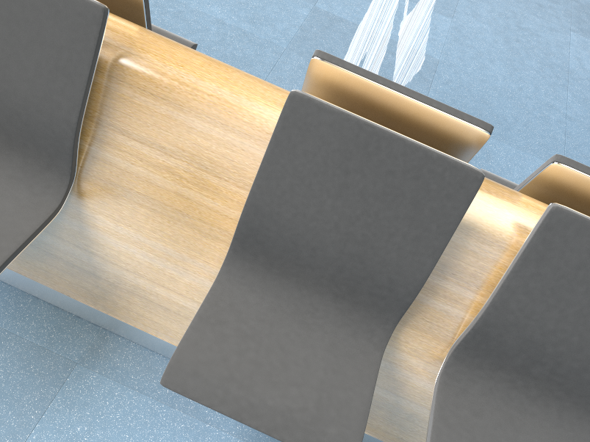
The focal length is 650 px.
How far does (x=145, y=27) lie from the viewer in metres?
1.83

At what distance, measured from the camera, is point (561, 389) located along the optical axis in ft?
5.60

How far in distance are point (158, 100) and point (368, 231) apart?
2.05 feet

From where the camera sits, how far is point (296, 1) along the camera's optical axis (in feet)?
11.7

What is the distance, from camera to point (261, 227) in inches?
65.5

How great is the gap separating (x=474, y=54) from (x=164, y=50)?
8.23 ft

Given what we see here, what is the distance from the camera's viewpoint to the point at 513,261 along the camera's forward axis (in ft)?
5.21

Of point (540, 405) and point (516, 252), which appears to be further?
point (540, 405)

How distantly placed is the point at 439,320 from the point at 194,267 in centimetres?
69

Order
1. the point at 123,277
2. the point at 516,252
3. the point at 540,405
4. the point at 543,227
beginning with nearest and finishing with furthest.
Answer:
the point at 543,227, the point at 516,252, the point at 540,405, the point at 123,277

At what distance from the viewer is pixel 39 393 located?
5.86 feet

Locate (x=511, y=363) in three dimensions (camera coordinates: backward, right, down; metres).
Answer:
(-1.70, 0.56, 0.37)

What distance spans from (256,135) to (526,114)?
2.26 meters

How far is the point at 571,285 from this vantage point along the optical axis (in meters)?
1.56

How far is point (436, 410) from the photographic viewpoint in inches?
65.3

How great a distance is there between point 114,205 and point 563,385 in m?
1.28

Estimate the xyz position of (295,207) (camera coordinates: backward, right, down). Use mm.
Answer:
(-1617, 1, -33)

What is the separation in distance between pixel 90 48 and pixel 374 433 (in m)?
1.33

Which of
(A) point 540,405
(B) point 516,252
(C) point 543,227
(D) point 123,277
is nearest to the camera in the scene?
(C) point 543,227

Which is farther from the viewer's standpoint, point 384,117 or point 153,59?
point 384,117

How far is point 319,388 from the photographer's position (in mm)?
1588

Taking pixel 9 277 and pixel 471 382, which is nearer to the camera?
pixel 471 382

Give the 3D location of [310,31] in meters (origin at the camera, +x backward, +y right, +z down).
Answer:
(-3.41, 0.08, -0.98)
